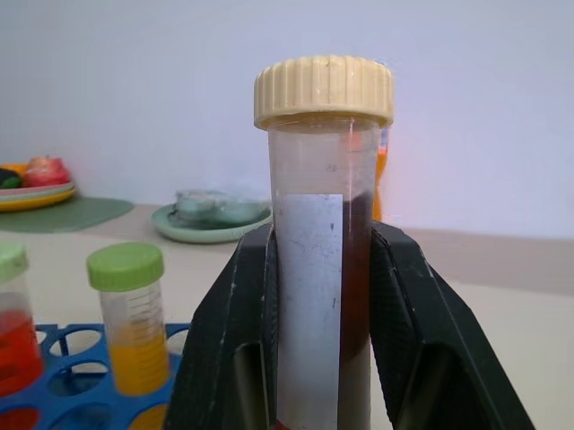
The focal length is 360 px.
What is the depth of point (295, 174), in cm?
7.8
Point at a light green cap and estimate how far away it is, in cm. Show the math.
Position in the image: (122, 268)
Edge pixels: (88, 273), (162, 261)
Size in pixels = sqrt((162 - 88)^2 + (273 - 261)^2) = 75 px
Actual size: about 3.3 cm
Depth = focal length * actual size / size in pixels = 360 * 3.3 / 75 = 15.8 cm
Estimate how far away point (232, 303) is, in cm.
6.4
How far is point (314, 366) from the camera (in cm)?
8.0
